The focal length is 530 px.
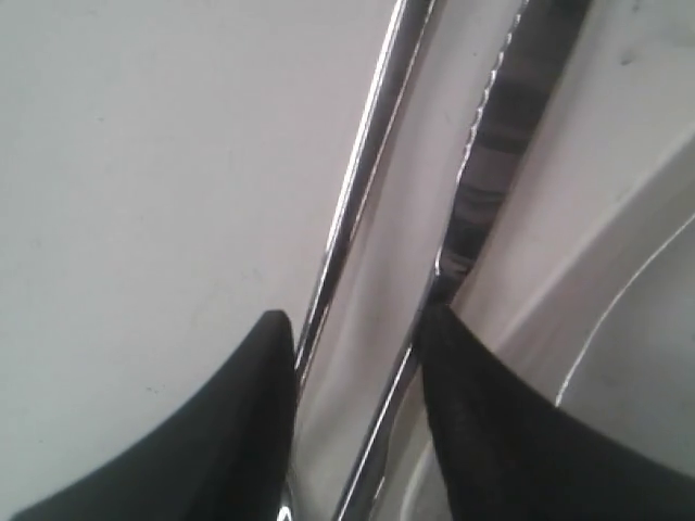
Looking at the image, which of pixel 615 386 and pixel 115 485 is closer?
pixel 115 485

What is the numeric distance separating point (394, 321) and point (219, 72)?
89mm

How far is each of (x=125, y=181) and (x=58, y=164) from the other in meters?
0.021

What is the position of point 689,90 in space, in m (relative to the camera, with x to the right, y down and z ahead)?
(0.093, -0.040, 0.146)

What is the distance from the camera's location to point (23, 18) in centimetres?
15.7

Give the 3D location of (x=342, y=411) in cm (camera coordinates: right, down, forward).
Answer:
(-0.1, 5.3, 16.4)

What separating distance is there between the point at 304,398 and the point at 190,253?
2.21 inches

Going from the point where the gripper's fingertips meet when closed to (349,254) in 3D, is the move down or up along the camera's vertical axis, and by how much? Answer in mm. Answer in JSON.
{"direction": "up", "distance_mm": 29}

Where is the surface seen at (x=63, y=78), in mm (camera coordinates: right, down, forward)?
(-83, -47, 158)

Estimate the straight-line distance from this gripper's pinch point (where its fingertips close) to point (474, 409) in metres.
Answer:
0.040

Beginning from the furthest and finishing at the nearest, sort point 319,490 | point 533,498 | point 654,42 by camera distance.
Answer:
point 319,490 > point 654,42 > point 533,498

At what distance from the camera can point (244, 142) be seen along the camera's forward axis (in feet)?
0.513

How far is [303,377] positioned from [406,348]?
3.2 centimetres

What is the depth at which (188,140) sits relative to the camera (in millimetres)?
158

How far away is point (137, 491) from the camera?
64 millimetres

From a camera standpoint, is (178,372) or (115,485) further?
(178,372)

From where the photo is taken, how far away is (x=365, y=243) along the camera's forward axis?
15.8cm

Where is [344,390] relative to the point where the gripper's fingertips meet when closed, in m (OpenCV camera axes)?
(-0.002, 0.012, 0.043)

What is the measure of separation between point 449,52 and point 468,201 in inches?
1.65

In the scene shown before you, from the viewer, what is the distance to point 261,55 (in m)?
0.154

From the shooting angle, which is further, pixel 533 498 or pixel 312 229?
pixel 312 229

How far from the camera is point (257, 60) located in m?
0.154

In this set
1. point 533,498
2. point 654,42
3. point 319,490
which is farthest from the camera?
point 319,490

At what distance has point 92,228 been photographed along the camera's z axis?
162 mm

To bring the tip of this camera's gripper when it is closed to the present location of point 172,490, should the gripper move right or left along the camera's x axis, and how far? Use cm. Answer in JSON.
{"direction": "left", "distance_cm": 2.2}

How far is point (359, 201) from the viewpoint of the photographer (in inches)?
6.17
